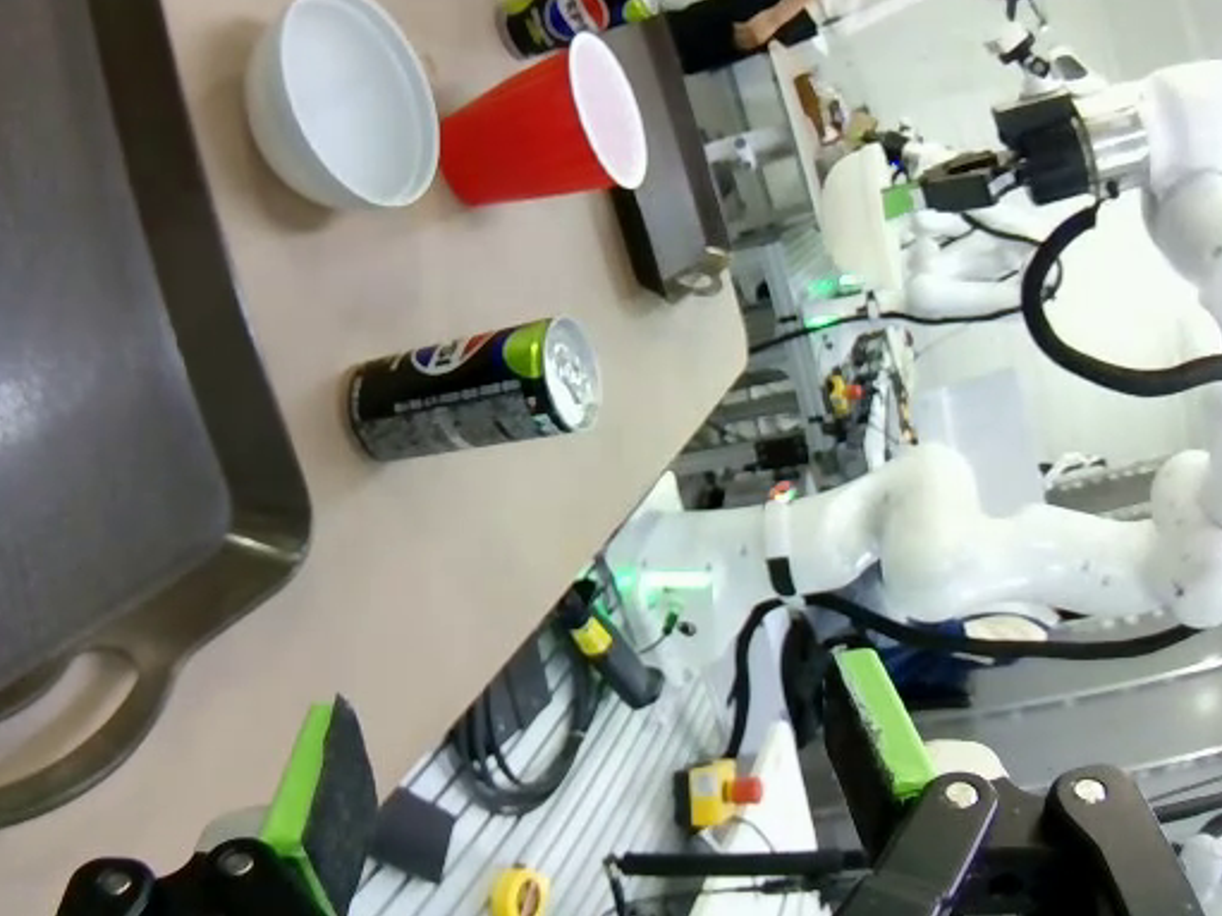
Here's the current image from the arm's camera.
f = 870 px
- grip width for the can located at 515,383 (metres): 0.05
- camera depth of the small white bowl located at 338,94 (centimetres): 44
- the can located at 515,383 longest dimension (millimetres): 126
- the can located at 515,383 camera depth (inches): 15
